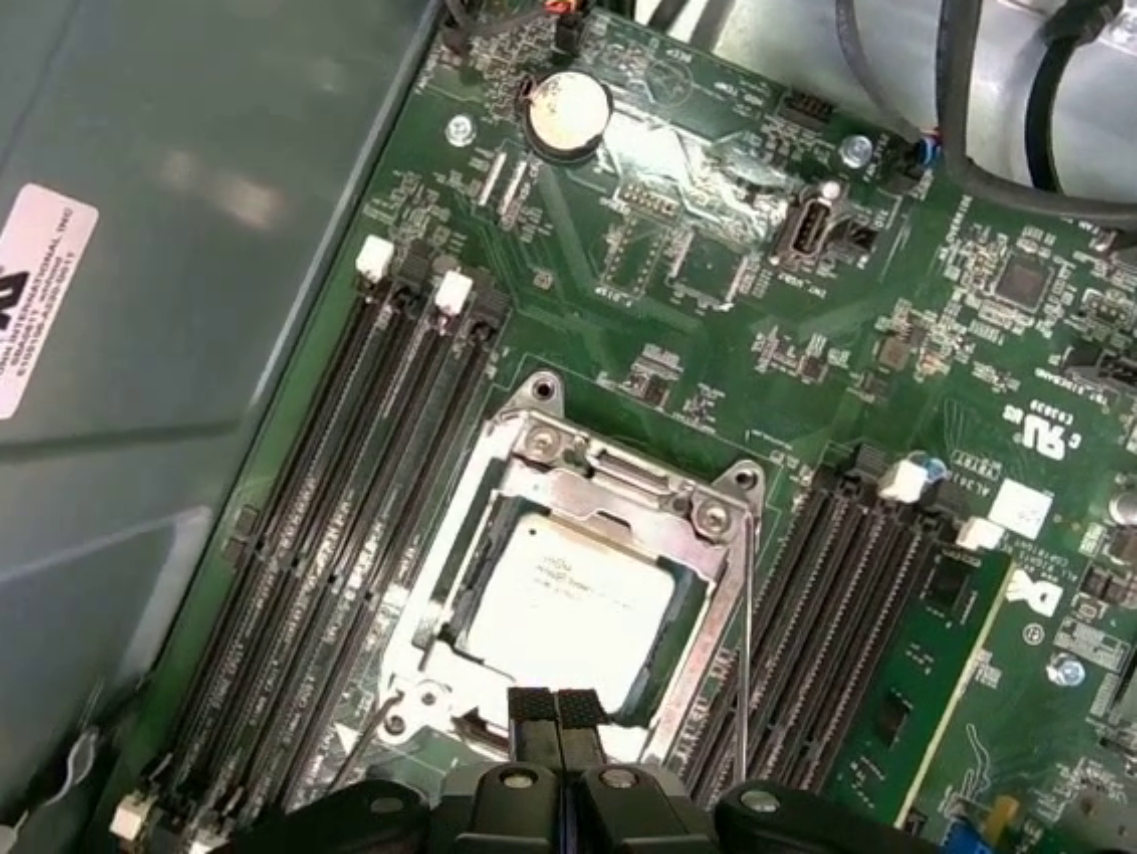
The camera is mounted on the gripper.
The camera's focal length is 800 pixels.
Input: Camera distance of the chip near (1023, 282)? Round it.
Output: 20 centimeters.
